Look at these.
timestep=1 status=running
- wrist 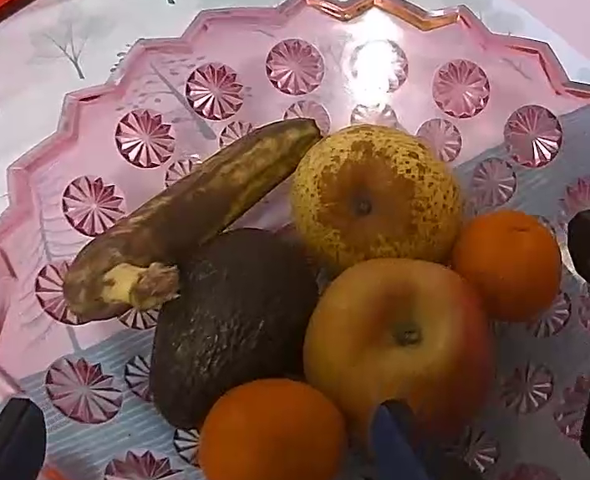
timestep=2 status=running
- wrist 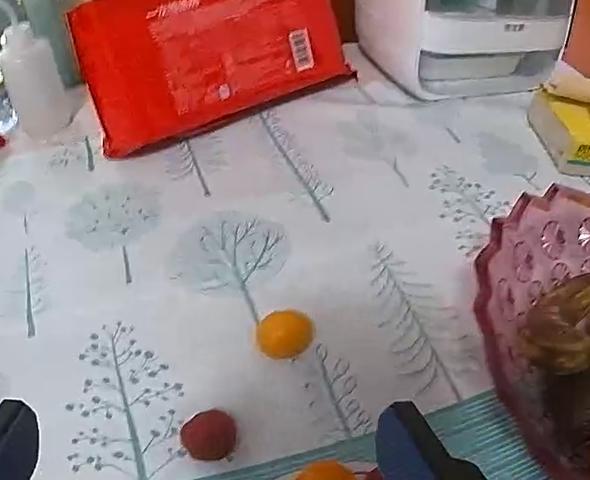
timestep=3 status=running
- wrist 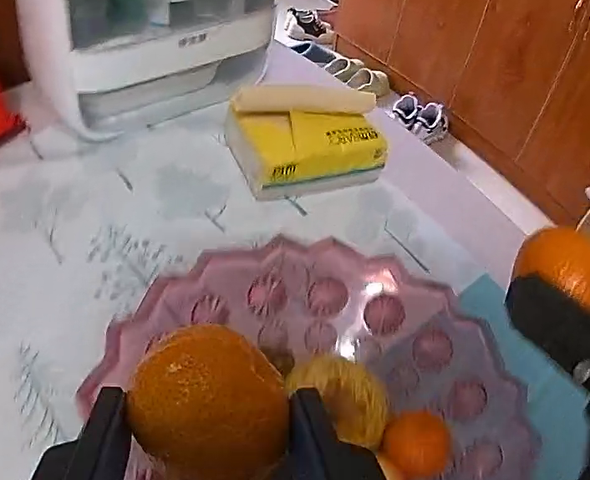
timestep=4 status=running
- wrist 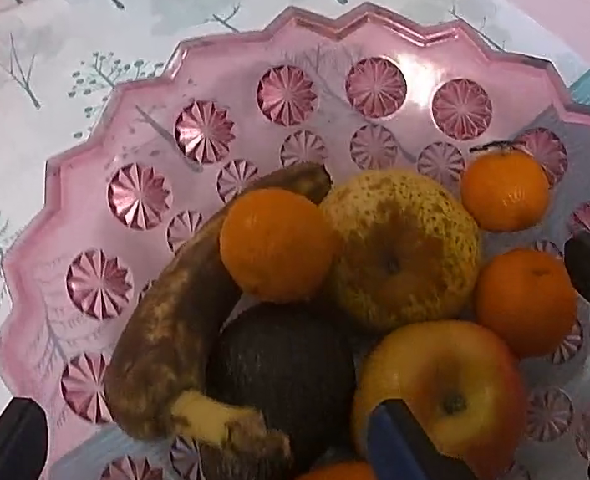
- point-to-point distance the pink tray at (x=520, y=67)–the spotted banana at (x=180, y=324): 18.7 cm
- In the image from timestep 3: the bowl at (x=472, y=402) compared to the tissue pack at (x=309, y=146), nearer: The bowl
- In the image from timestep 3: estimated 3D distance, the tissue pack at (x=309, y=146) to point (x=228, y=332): 35.6 cm
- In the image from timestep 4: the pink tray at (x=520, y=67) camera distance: 21.4 cm
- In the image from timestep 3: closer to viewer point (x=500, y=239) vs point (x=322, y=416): Point (x=322, y=416)
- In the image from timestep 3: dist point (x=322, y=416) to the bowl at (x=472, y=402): 25.2 cm
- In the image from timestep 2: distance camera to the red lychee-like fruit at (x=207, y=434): 26.8 cm
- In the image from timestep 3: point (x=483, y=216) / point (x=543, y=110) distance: 137.6 cm
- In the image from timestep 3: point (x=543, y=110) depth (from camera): 163.3 cm
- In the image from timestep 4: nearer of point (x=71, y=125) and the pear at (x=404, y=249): The pear at (x=404, y=249)
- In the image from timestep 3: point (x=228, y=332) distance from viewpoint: 11.8 cm
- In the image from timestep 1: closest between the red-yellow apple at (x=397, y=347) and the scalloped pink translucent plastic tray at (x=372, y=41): The red-yellow apple
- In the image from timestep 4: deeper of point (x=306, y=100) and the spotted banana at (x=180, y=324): Point (x=306, y=100)
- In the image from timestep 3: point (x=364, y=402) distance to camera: 28.9 cm
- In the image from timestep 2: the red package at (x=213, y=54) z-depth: 46.5 cm
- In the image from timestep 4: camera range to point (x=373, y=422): 11.4 cm
